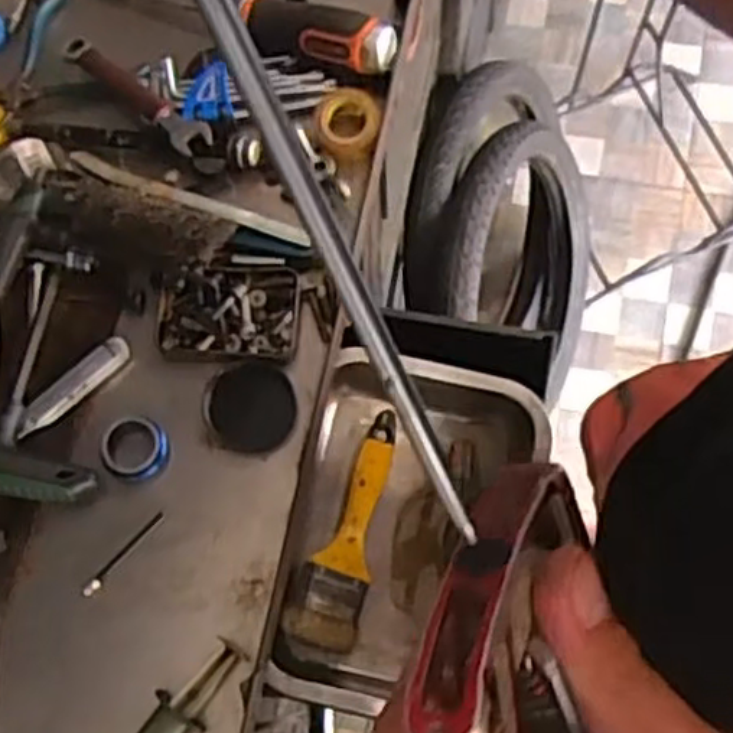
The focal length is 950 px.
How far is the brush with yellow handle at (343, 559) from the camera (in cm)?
71.0
